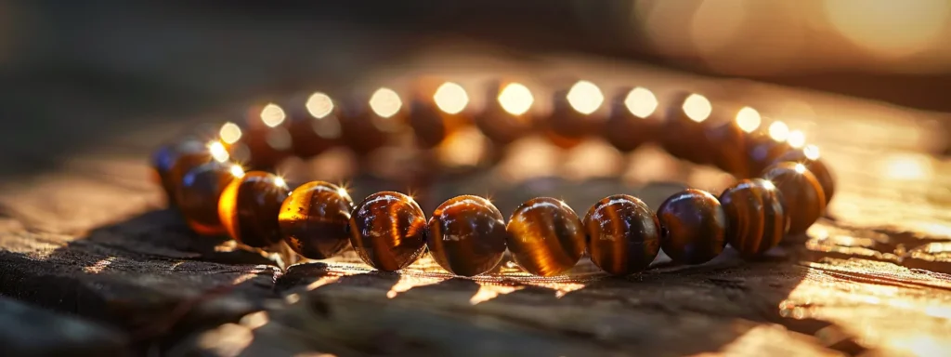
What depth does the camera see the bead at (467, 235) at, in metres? ~0.113 metres.
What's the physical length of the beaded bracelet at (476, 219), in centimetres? ~7.3 centimetres.
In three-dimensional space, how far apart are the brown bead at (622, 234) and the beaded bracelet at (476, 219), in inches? ~0.6 inches.
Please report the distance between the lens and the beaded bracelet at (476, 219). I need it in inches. ~4.5 inches.
